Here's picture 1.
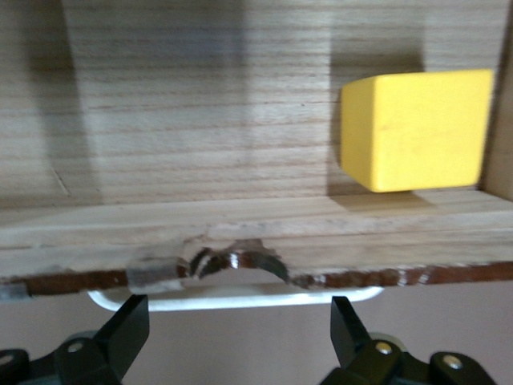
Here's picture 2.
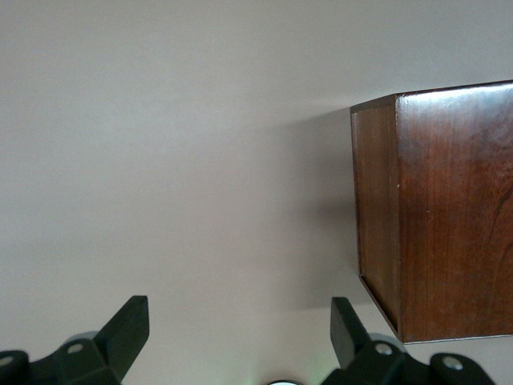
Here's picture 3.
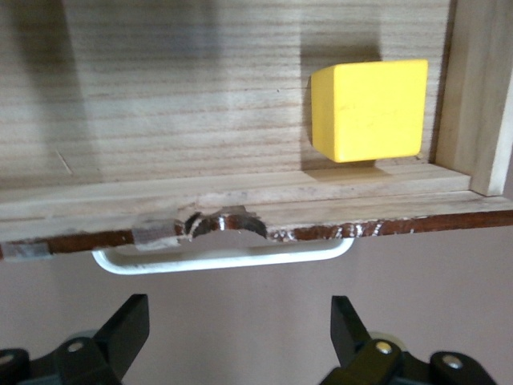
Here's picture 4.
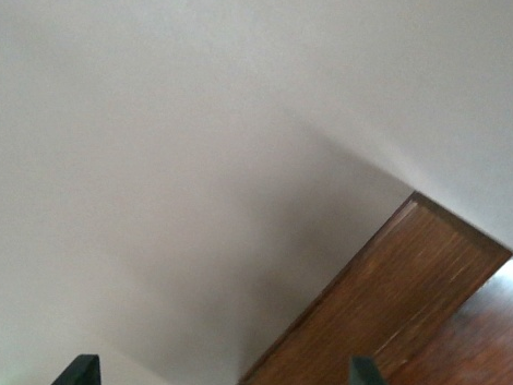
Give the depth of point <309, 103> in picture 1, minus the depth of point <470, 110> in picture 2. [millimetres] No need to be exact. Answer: -199 millimeters.
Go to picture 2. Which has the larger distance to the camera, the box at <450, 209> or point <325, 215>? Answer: Point <325, 215>.
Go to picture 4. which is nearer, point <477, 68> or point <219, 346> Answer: Point <477, 68>.
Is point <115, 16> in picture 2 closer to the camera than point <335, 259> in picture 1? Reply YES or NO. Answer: NO.
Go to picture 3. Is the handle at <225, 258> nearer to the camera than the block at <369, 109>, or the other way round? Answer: The block.
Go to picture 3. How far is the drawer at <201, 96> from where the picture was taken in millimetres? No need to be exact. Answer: Approximately 199 millimeters.
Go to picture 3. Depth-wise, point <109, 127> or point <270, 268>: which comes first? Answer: Point <109, 127>.
